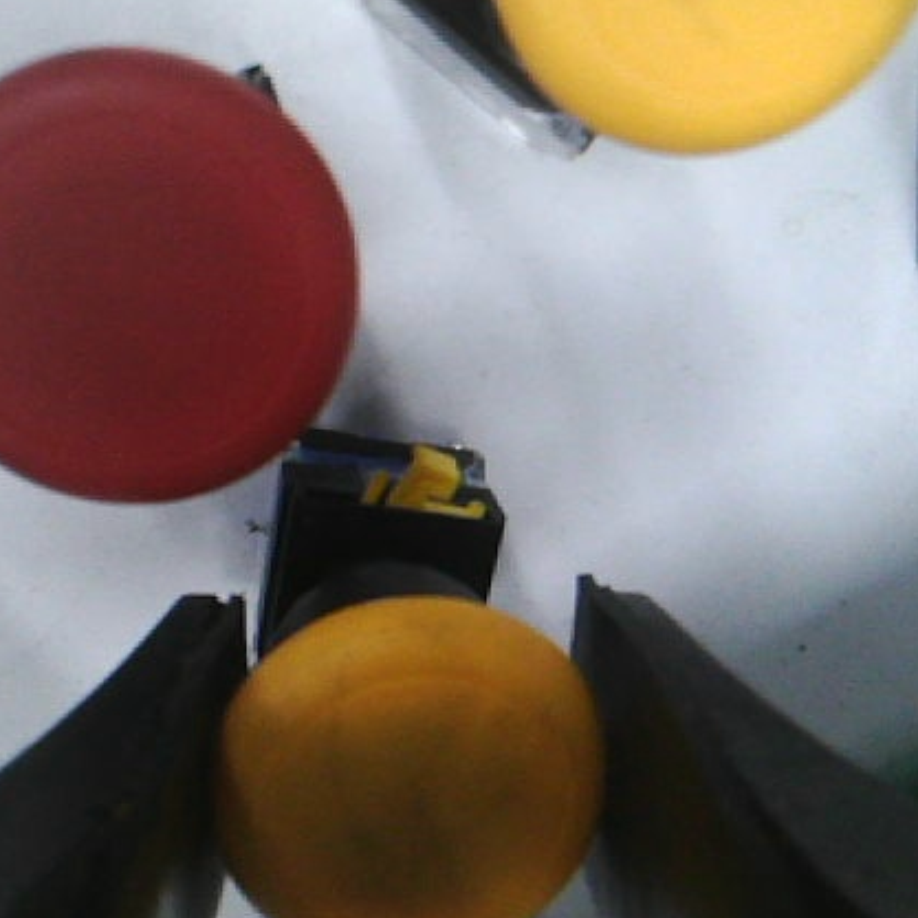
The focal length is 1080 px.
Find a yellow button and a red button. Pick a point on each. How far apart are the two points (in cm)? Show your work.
Yellow button: pixel (679, 45), depth ~ 8.8 cm
Red button: pixel (126, 271), depth ~ 8.8 cm
Offset across the image ~ 4.9 cm
Depth offset = 8.8 - 8.8 = 0.0 cm
Total distance = sqrt(offset across the image**2 + depth offset**2) = sqrt(4.9**2 + 0.0**2) = 4.9 cm
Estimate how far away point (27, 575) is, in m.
0.171
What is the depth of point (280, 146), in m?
0.088
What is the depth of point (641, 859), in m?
0.099
